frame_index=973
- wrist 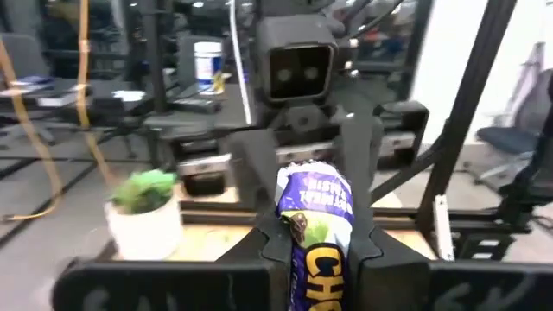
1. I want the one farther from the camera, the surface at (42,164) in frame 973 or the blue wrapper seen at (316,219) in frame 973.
the surface at (42,164) in frame 973
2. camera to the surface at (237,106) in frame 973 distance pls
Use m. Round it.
approximately 1.09 m
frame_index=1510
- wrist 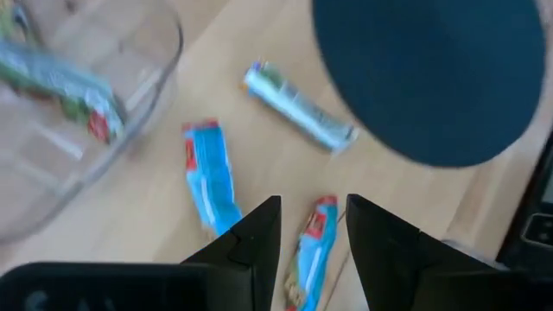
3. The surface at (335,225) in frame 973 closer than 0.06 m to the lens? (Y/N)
N
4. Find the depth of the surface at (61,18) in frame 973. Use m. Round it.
approximately 2.69 m
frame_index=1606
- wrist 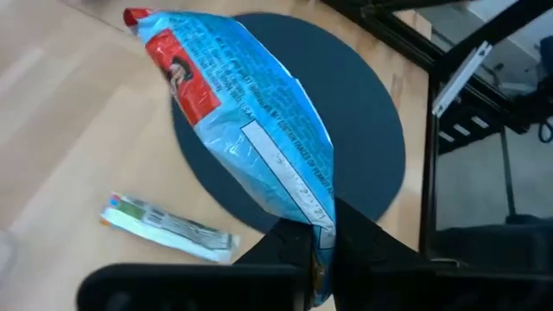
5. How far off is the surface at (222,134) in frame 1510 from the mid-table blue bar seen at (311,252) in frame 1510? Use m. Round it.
approximately 0.15 m
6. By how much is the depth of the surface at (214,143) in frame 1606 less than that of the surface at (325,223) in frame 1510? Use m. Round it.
0.21 m
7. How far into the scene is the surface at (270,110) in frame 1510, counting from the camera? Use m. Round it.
approximately 0.31 m
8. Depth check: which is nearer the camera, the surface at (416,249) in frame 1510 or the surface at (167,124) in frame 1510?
the surface at (416,249) in frame 1510
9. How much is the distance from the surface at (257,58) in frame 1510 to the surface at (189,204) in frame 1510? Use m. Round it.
approximately 0.17 m
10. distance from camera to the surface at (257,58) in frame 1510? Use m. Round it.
approximately 0.31 m
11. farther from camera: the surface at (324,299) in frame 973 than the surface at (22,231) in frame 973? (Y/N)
N
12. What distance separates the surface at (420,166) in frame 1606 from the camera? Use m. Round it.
approximately 0.50 m
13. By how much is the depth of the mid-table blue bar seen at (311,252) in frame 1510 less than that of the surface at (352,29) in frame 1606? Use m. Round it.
0.28 m
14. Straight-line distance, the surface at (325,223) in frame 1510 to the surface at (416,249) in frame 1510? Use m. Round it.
approximately 0.23 m
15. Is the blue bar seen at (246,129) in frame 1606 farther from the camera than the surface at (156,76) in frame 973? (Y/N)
N
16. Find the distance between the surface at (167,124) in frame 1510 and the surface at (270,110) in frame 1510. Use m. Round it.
approximately 0.11 m
